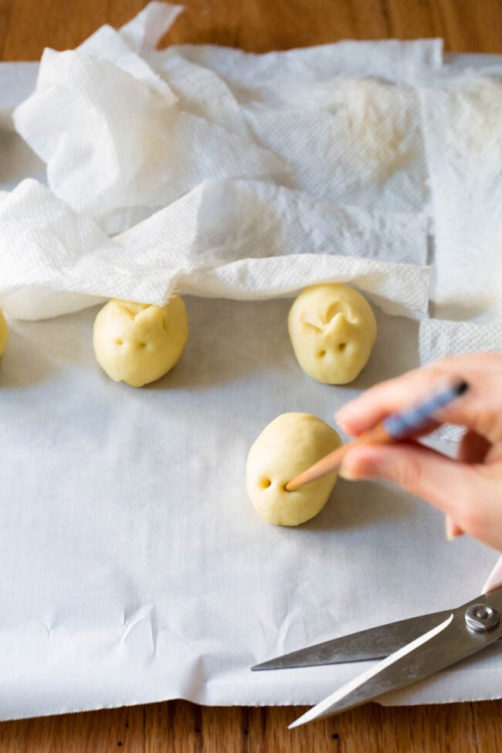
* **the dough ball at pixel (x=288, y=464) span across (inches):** 1.9
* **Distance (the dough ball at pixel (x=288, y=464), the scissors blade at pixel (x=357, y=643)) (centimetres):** 10.1
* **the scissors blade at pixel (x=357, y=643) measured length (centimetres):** 10.1
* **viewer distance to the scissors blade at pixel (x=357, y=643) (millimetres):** 615
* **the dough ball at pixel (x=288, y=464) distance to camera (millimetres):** 659
